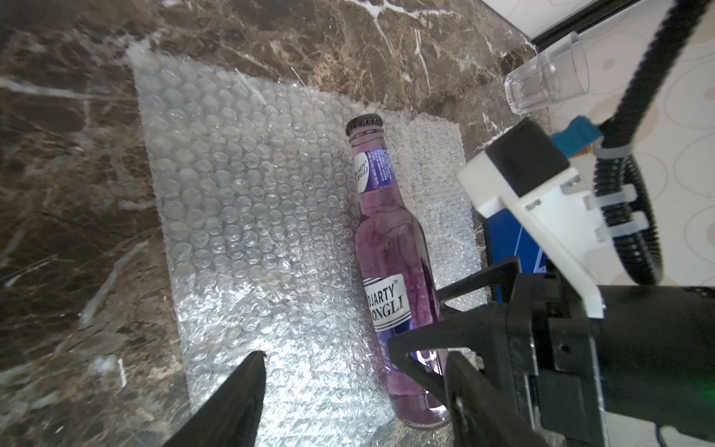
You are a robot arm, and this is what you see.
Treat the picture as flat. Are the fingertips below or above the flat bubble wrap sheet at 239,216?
Below
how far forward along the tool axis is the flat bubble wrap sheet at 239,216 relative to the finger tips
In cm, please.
8.0 centimeters
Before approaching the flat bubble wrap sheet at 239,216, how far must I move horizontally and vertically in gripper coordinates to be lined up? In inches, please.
Left 2.8 inches, then up 0.8 inches
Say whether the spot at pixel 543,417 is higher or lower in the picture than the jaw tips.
Lower
